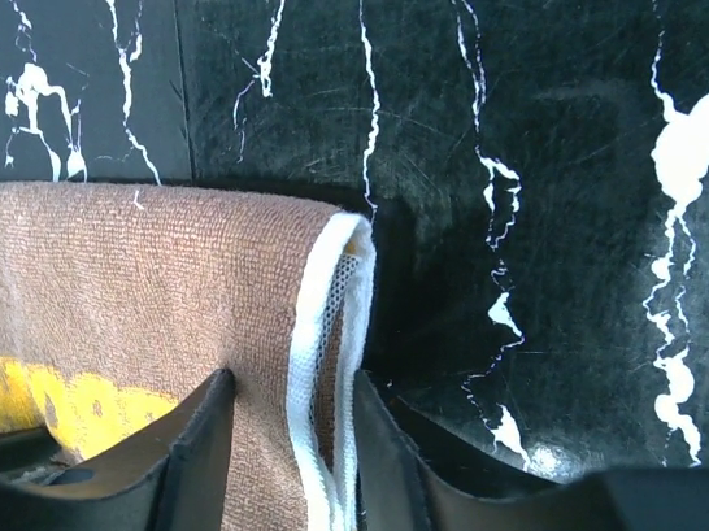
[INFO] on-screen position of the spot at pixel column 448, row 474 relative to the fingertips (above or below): below
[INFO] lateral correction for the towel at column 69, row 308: left
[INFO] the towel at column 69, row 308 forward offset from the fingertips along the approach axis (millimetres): 29
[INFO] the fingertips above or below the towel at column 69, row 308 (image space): below
